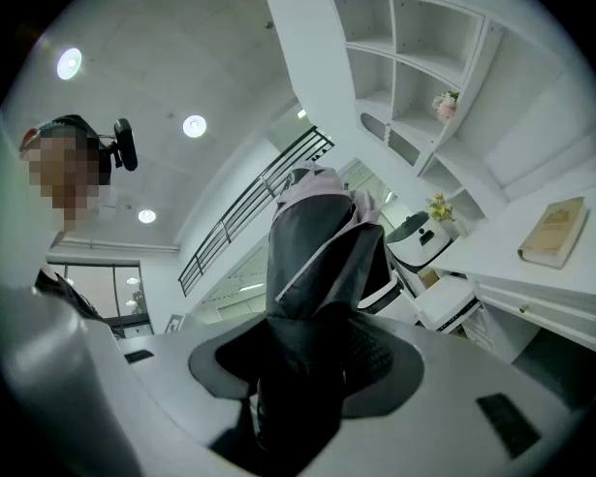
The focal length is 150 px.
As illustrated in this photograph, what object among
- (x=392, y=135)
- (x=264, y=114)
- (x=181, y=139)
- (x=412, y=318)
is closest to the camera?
(x=392, y=135)

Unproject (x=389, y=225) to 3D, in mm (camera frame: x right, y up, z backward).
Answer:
(4357, 626, -6293)

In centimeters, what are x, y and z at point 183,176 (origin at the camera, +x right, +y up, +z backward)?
(-316.2, 168.7, -328.6)

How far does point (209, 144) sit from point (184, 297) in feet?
15.579

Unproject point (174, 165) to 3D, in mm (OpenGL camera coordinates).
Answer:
(-3212, 1890, -2931)

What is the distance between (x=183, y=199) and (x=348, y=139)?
4.613m

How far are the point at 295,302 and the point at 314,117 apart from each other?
3.321 m

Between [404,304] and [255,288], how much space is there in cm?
510.1

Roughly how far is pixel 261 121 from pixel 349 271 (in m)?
4.672

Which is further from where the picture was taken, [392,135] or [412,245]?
[412,245]

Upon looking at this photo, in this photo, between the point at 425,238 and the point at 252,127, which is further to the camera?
the point at 252,127

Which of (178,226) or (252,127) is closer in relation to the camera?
(252,127)

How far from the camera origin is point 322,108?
1.777 meters

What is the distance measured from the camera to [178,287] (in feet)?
13.292

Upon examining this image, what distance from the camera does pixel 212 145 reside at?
3.174 meters

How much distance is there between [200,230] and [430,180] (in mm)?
5240

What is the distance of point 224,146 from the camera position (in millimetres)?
3352

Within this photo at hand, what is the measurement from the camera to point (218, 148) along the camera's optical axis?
3.315 metres

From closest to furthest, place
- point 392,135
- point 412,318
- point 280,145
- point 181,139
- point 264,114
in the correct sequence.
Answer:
point 392,135 < point 412,318 < point 181,139 < point 264,114 < point 280,145

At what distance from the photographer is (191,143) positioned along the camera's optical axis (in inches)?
111.14

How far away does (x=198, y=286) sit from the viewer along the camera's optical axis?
12.006ft

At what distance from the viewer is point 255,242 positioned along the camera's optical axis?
9.572 ft

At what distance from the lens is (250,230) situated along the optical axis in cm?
299.1
